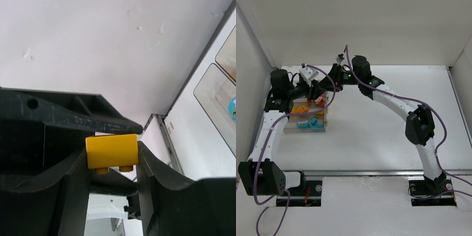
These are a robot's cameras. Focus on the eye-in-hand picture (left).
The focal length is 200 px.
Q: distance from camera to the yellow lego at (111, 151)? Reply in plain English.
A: I'd say 12.3cm.
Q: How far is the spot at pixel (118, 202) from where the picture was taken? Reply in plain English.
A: Its depth is about 46.4cm.
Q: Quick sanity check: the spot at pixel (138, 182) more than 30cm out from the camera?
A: no
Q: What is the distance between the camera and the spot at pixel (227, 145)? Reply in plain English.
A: Looks like 38.8cm.
